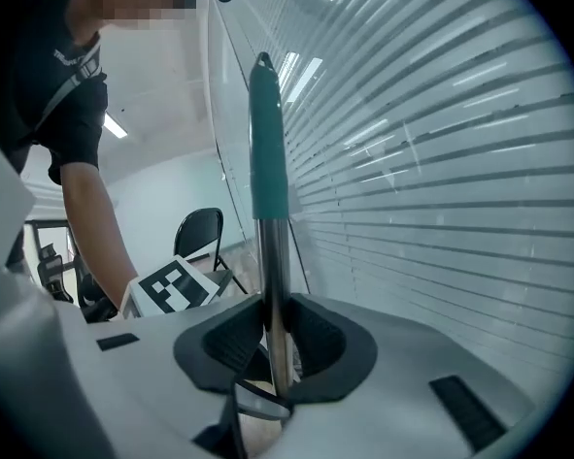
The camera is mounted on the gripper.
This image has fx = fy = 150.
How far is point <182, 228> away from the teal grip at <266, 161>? Roughly 57.4 cm in a straight line.
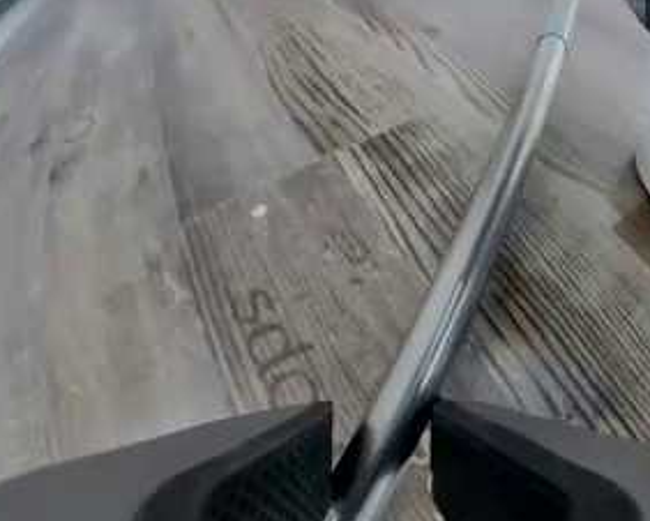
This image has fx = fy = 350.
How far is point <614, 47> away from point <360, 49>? Roughly 24.4 cm in a straight line.
